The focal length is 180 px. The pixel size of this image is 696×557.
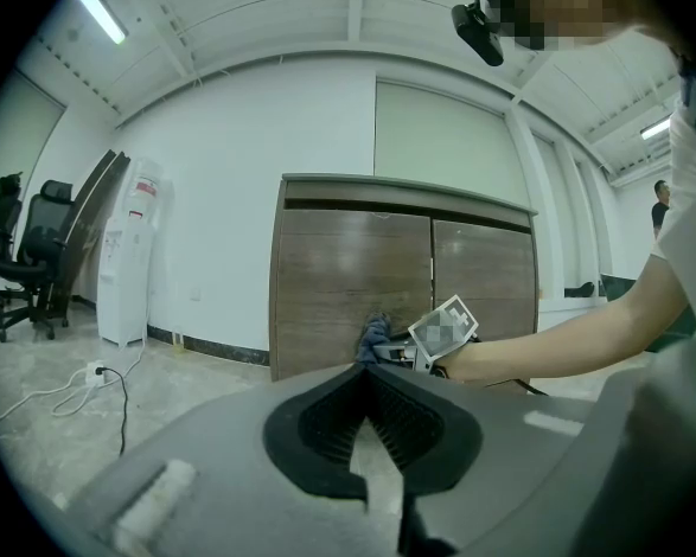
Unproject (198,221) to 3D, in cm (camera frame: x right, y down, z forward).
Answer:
(-97.2, -37.0, 94.8)

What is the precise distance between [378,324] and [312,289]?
0.162 m

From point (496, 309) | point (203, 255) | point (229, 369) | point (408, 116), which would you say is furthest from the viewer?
point (408, 116)

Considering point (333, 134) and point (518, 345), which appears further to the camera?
point (333, 134)

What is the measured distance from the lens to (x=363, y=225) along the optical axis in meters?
0.397

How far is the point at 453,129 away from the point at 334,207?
164.7 cm

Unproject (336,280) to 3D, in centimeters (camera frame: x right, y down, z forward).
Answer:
(-2.6, 0.4, 38.9)

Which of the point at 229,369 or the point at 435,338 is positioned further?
the point at 229,369

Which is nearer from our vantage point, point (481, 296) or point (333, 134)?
point (481, 296)

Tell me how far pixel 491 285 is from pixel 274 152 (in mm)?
1335

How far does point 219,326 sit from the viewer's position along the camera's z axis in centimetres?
92.5

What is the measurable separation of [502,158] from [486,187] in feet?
1.584

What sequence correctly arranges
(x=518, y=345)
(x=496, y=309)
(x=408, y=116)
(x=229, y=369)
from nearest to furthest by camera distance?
1. (x=518, y=345)
2. (x=496, y=309)
3. (x=229, y=369)
4. (x=408, y=116)

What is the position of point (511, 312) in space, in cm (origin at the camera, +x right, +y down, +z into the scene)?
(45.2, 9.5, 37.7)

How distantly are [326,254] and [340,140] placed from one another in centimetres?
103.0

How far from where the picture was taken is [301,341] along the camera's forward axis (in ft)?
1.247

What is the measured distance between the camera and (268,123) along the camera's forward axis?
38.87 inches

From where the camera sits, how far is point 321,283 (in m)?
0.388

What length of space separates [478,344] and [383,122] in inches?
64.55

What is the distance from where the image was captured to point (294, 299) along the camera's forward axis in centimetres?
38.5

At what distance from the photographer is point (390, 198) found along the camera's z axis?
1.312 feet

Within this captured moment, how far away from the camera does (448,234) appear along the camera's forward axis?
39.4cm

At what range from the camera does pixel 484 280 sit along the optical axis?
38.5 cm
